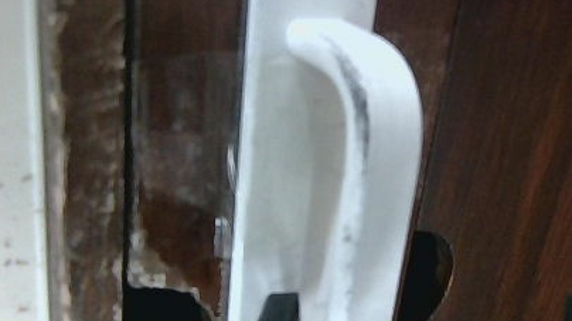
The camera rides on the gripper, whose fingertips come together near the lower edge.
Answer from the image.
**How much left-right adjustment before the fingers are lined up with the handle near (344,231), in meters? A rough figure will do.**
Maybe 0.02 meters left.

